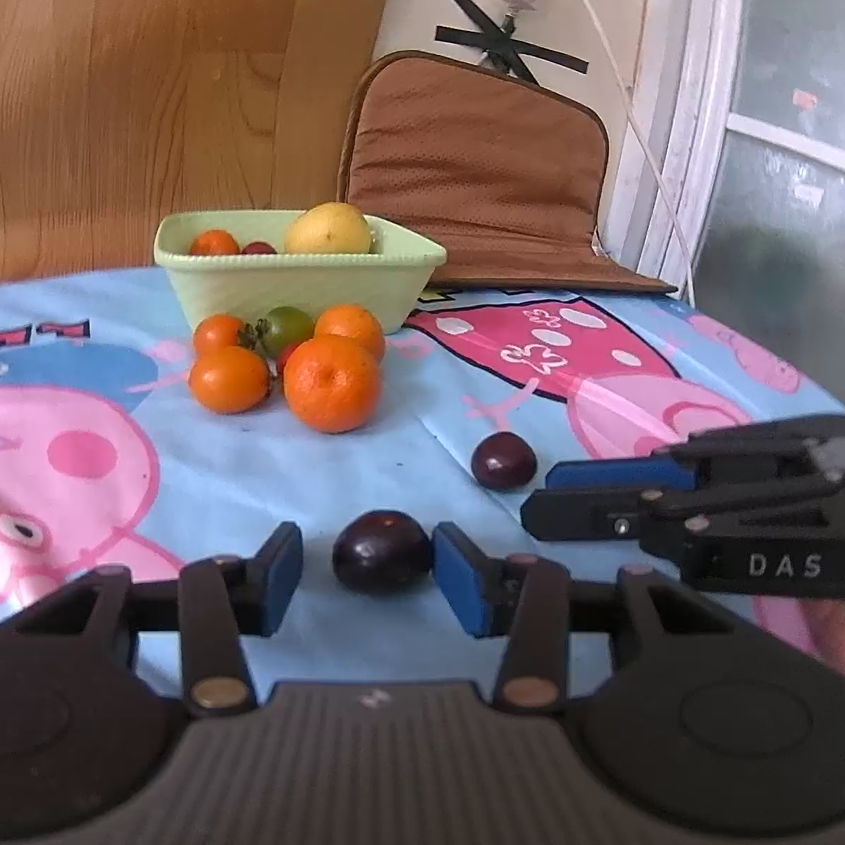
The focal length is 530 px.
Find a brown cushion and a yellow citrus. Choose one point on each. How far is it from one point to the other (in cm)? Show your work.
Brown cushion: at (473, 160), depth ≈ 52.7 cm
Yellow citrus: at (328, 228), depth ≈ 35.6 cm
Gap in the image plane ≈ 20.6 cm
Depth gap = 52.7 − 35.6 = 17.1 cm
Distance = √(gap in the image plane² + depth gap²) = √(20.6² + 17.1²) = 26.8 cm
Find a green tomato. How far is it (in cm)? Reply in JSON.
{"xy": [290, 325], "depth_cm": 26.5}
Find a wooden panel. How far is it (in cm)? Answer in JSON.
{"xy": [80, 92], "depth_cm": 33.9}
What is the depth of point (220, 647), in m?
0.070
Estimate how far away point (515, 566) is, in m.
0.108
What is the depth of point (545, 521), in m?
0.168
